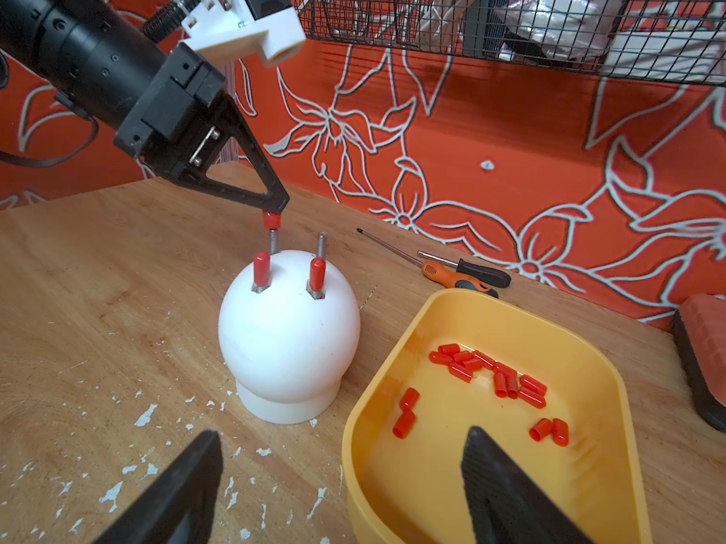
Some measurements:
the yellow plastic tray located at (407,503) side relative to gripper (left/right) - right
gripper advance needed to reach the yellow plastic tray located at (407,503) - 72 mm
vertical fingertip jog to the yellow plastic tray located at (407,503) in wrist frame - down: 160 mm
